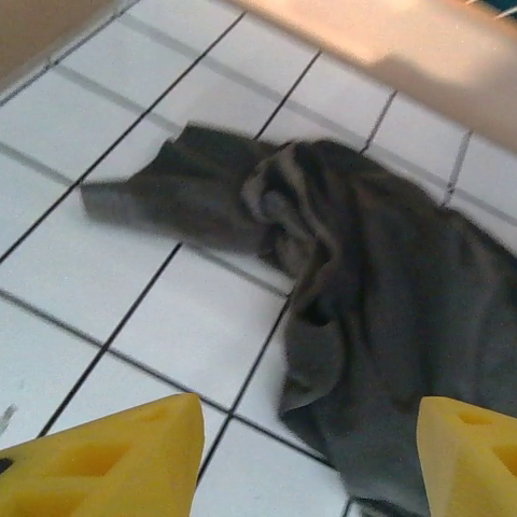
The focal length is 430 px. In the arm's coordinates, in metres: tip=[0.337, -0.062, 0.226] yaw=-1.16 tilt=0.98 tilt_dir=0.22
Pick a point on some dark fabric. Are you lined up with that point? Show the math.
Dark fabric: pixel (411, 307)
Going straight down, the gripper lands at: (215, 464)
Offset right in the image ≈ 0.136 m
Offset up in the image ≈ 0.112 m
Image right, in the arm's axes = (cos(yaw), sin(yaw)) = (cos(-1.16), sin(-1.16)) = (0.399, -0.917)
Image up, in the arm's axes = (-sin(yaw), cos(yaw)) = (0.917, 0.399)
Move = offset right * image right + offset up * image up = 0.136 * (0.399, -0.917) + 0.112 * (0.917, 0.399) = (0.157, -0.080) m
Goal = tip + move = (0.337, -0.062) + (0.157, -0.080) = (0.494, -0.142) m
Distance to move = sqrt(0.157^2 + (-0.080)^2) = 0.176 m
Lined up (within 0.02 m)? 0.176 >= 0.02, so no
